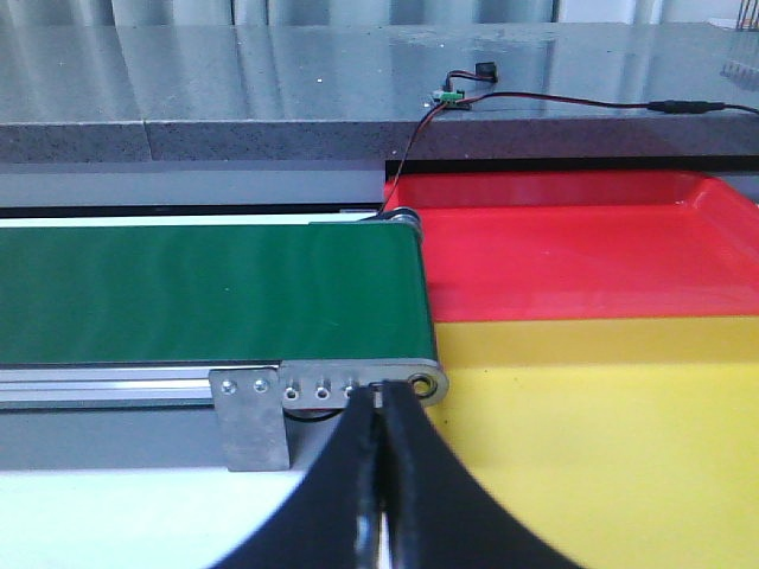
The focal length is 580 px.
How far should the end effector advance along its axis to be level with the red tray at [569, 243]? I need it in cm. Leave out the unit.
40.4
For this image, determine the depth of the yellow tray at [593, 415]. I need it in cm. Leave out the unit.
34.2
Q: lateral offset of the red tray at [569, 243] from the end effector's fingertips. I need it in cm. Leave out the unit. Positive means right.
16.8
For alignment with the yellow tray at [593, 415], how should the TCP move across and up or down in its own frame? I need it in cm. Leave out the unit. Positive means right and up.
(12.2, -12.8)
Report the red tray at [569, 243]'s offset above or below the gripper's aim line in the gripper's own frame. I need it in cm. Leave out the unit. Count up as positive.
-9.0
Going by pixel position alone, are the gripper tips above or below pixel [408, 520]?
above
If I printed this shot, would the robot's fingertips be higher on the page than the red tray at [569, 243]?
no
